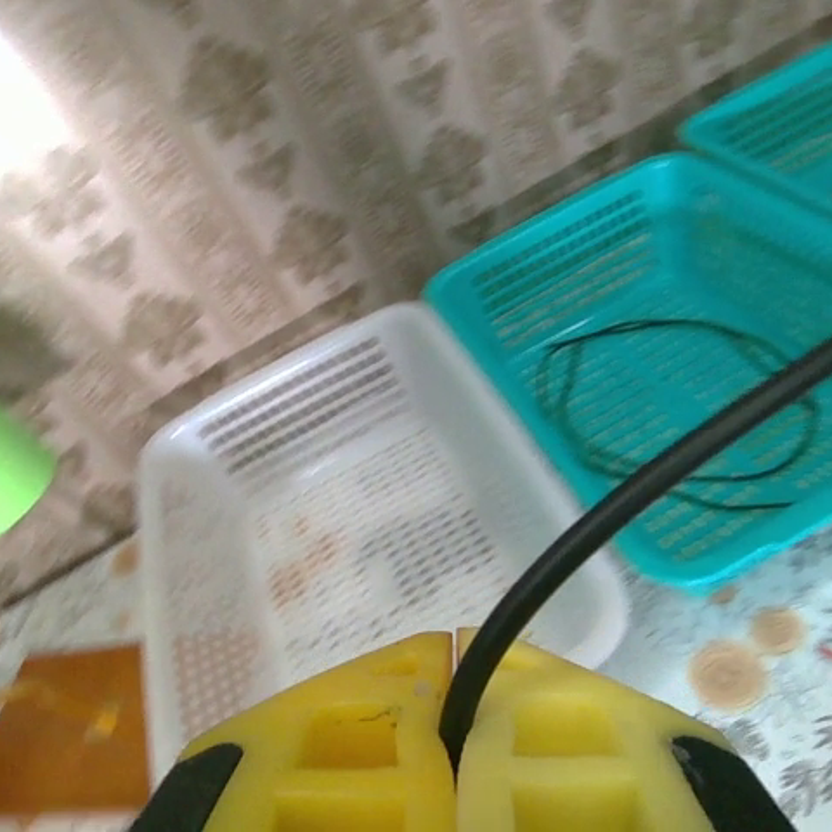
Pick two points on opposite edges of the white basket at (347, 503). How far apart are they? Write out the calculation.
Actual size ≈ 26.6 cm
Edges: (146, 603), (516, 424)
Size in the image = sqrt((516 - 146)^2 + (603 - 424)^2) = 411 px
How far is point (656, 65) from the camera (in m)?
0.616
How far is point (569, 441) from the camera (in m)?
0.543
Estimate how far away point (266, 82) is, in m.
0.488
